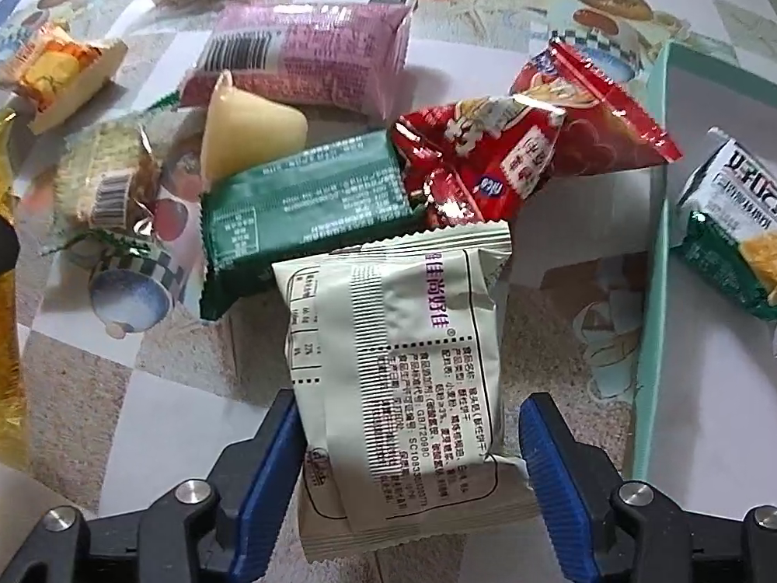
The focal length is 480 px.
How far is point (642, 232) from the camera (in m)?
0.177
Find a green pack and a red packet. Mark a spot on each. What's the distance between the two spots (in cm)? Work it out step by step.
Green pack: at (337, 194), depth ≈ 15.6 cm
Red packet: at (609, 131), depth ≈ 14.1 cm
Difference in the image plane ≈ 9.1 cm
Depth difference = 15.6 - 14.1 = 1.5 cm
Total distance = √(difference in the image plane² + depth difference²) = √(9.1² + 1.5²) = 9.2 cm
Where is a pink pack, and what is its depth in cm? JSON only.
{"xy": [298, 54], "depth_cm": 17.7}
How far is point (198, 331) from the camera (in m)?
0.166
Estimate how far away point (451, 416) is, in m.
0.106
